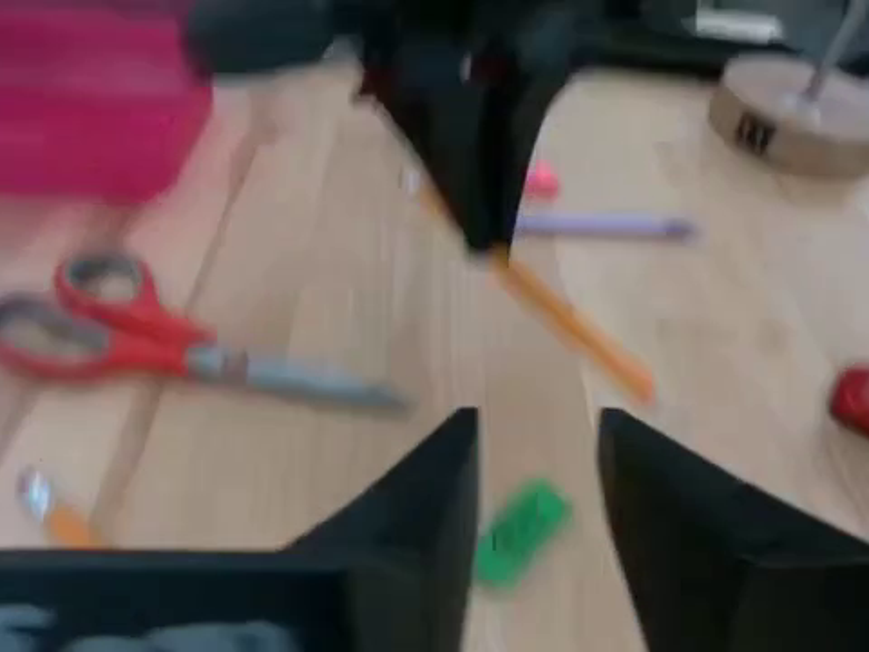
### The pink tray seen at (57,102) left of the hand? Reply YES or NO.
YES

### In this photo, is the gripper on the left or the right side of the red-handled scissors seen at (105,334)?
right

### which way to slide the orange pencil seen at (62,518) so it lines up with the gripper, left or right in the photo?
right

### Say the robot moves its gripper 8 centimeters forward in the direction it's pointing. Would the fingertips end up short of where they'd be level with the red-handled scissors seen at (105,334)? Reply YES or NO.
YES

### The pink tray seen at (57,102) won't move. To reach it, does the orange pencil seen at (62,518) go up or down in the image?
up

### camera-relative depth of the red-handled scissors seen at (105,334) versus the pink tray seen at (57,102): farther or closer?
closer

